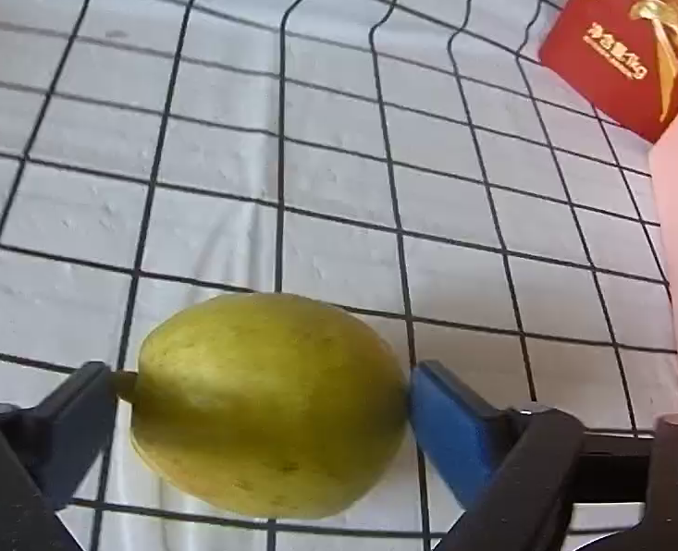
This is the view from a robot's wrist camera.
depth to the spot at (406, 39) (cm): 34.3
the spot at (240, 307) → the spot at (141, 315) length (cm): 7.7
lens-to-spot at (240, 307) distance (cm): 14.0
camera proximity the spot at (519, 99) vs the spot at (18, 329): spot at (18, 329)
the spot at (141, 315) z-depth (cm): 20.5
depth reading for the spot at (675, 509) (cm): 7.3
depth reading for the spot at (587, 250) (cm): 29.8
